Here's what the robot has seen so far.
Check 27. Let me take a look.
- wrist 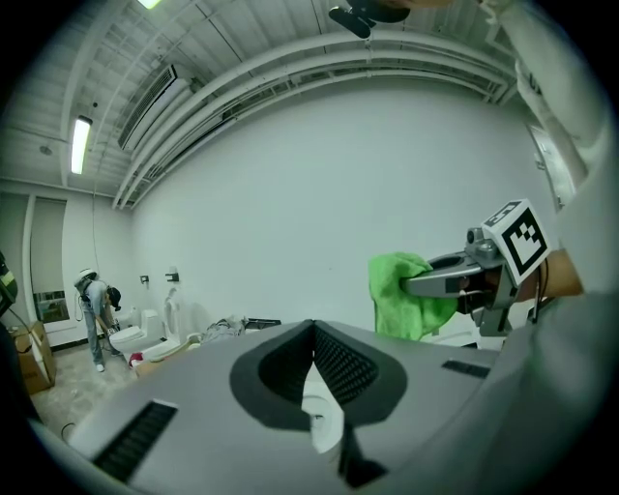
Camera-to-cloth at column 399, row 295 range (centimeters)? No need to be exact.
Approximately 18 cm
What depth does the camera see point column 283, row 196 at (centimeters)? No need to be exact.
Approximately 95 cm
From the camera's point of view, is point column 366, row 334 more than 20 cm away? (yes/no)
No
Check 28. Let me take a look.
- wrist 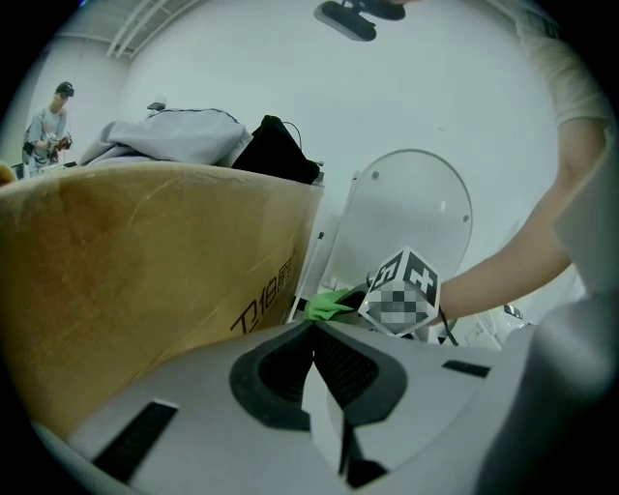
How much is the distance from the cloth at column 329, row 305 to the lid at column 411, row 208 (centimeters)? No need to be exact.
Approximately 29 cm
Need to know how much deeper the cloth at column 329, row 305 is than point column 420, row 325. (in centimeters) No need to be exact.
Approximately 13 cm
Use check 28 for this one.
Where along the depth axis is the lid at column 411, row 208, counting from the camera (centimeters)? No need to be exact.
Approximately 30 cm
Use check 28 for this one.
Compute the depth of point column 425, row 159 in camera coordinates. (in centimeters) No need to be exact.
Approximately 26 cm
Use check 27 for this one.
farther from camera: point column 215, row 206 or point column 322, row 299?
Point column 215, row 206
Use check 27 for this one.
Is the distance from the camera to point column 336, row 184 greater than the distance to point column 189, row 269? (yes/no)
No
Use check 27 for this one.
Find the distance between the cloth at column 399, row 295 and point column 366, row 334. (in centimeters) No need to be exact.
Approximately 13 cm
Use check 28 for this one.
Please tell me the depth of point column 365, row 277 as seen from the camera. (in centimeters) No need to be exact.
Approximately 37 cm
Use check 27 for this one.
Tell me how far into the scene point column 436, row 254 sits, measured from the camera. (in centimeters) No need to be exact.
Approximately 71 cm
